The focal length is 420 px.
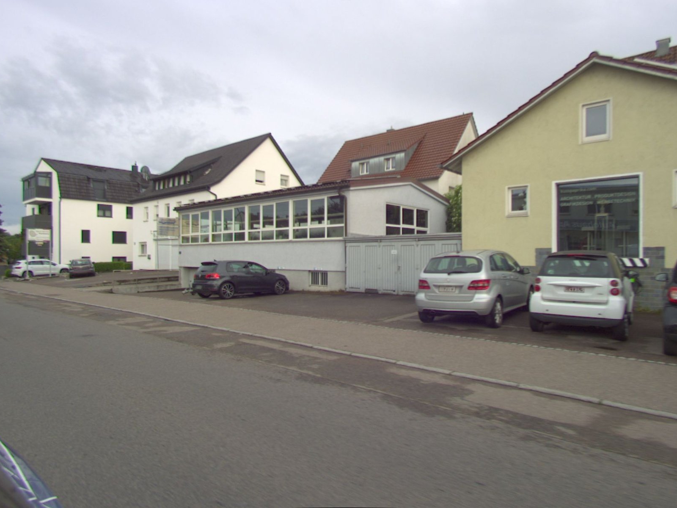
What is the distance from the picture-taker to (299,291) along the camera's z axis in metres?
19.2

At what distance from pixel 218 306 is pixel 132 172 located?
153 ft

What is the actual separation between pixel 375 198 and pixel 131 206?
130 ft

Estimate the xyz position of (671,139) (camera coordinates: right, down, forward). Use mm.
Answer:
(8004, -2670, 9933)

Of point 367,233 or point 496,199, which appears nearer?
point 496,199

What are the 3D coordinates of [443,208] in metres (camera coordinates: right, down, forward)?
(5.83, -2.42, 23.25)

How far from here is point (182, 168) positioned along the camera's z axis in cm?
4459

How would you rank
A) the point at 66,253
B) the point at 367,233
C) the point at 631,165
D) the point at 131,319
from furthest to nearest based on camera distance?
the point at 66,253, the point at 367,233, the point at 131,319, the point at 631,165

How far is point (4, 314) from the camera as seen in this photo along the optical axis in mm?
13904

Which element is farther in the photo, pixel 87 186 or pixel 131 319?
pixel 87 186

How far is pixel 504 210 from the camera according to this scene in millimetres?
12546

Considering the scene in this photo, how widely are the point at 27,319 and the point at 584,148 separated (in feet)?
53.9

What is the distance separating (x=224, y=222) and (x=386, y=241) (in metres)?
16.4

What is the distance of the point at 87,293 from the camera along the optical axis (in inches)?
892

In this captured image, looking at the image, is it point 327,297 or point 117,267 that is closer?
point 327,297

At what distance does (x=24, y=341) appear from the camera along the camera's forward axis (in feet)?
28.3

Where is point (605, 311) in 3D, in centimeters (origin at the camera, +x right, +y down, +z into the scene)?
(462, 97, 719)

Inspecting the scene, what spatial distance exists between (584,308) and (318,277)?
1227 cm

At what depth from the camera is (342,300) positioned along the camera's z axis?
1535 centimetres

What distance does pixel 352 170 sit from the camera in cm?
3356

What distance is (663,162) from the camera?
10.0 m

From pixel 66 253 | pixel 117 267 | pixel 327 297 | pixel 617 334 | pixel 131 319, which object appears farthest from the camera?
pixel 66 253

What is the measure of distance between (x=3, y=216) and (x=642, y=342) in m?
71.4
